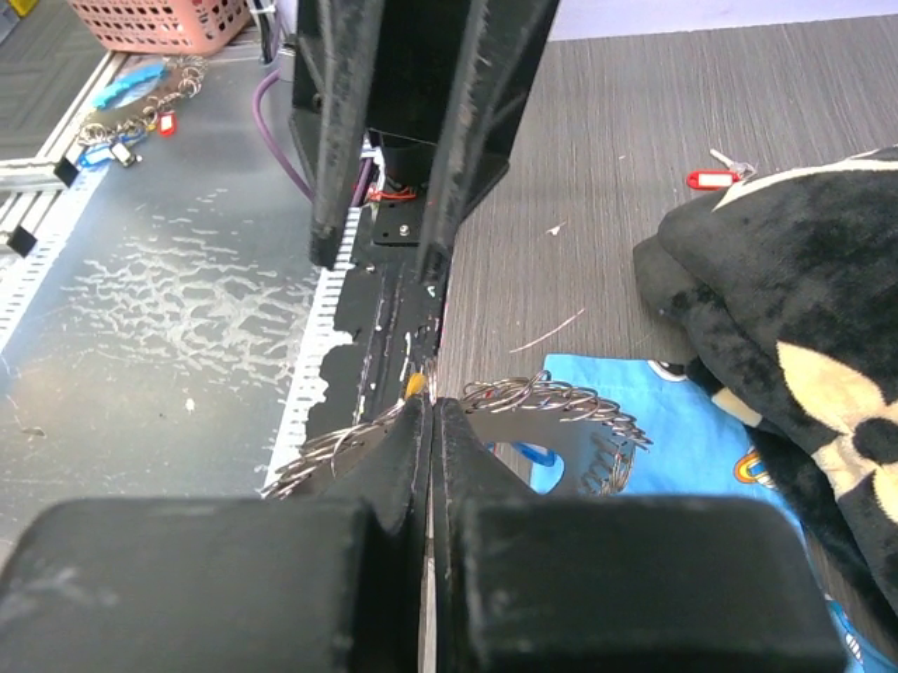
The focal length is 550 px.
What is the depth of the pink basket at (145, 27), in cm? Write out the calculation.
Actual span ~ 22.6 cm
Opposite edges: (89, 28), (242, 28)
Span in the image = 242 - 89 = 153 px
Distance = focal length * actual span / span in the image = 550 * 22.6 / 153 = 81.2 cm
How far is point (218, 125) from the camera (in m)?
0.71
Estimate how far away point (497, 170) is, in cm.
18.0
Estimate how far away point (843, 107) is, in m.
0.57
